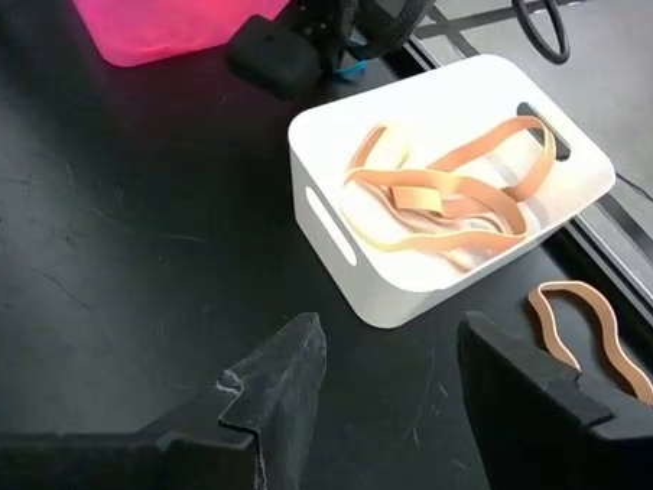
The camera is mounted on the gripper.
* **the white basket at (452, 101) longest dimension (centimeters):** 20.5
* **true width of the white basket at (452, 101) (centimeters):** 14.2
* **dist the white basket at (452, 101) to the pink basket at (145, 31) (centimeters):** 27.0
